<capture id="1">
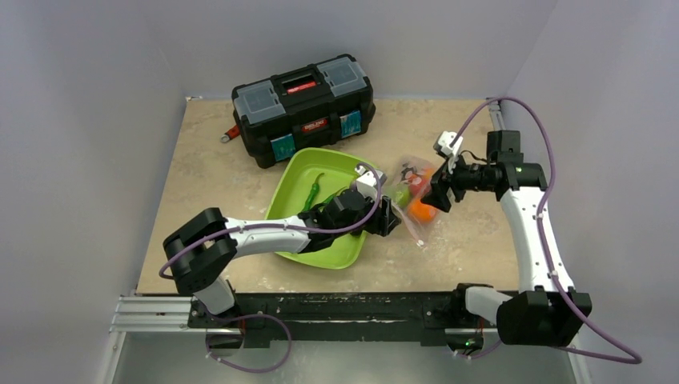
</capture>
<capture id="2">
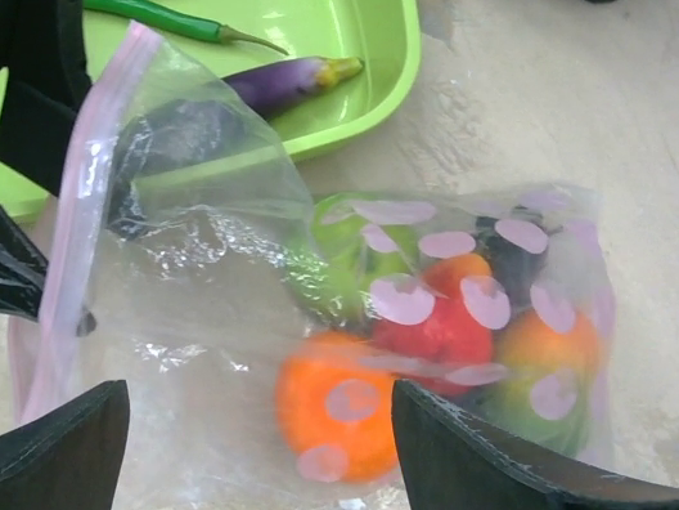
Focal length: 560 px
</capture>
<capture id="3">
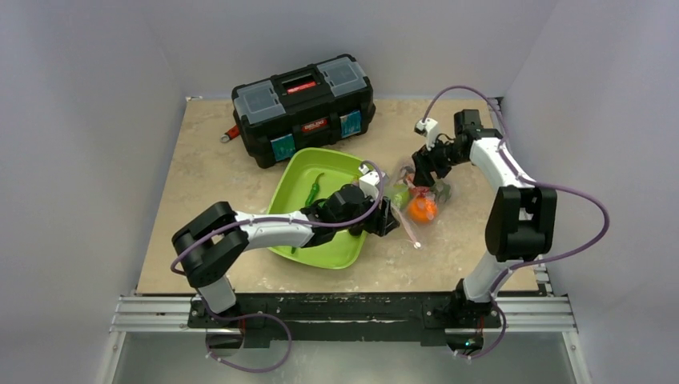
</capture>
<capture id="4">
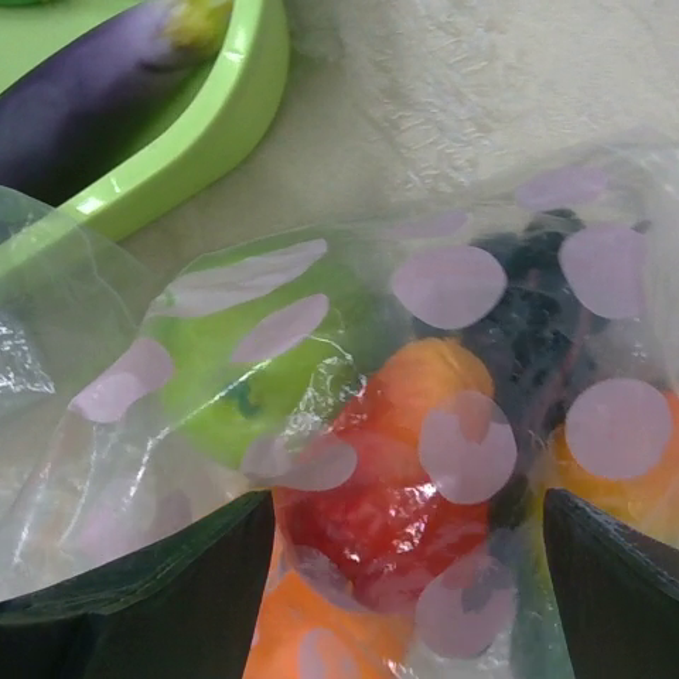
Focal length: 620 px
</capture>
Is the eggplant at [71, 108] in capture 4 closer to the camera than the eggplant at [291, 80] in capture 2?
yes
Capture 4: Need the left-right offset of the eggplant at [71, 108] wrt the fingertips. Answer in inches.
4.8 left
